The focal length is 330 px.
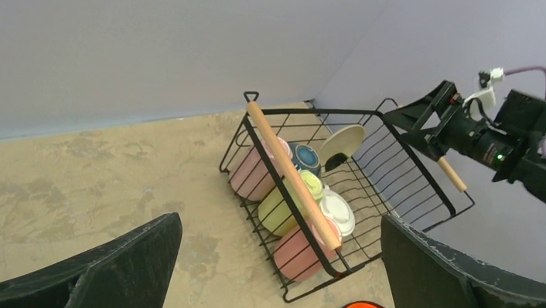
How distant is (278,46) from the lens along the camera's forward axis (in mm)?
728

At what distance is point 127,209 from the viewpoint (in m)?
0.524

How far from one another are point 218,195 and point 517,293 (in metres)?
0.584

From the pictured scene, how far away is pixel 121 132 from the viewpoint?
0.611m

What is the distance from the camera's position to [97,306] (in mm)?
87

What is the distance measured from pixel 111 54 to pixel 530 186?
631 mm

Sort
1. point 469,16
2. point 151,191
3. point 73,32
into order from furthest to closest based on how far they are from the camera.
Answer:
1. point 469,16
2. point 151,191
3. point 73,32

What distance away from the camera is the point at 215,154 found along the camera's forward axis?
686mm

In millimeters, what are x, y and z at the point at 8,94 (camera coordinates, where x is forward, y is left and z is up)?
(474, 357, 80)

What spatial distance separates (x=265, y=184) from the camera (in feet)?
1.857

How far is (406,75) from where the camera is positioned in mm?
836

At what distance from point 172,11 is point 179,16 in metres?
0.016

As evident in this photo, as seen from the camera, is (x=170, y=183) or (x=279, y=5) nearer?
(x=170, y=183)

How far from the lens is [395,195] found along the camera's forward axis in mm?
890

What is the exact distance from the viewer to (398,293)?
11.6cm

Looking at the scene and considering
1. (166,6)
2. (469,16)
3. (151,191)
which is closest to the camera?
(166,6)

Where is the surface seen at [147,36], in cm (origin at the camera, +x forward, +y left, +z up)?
(52.6, 19.1, 17.9)

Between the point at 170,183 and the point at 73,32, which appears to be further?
the point at 170,183

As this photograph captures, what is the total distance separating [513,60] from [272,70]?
20.44 inches

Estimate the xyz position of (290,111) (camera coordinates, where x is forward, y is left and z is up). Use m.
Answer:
(0.652, -0.035, 0.082)

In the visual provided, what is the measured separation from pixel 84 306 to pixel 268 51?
69.1 centimetres

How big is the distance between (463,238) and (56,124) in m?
0.903

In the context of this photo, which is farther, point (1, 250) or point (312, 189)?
point (312, 189)
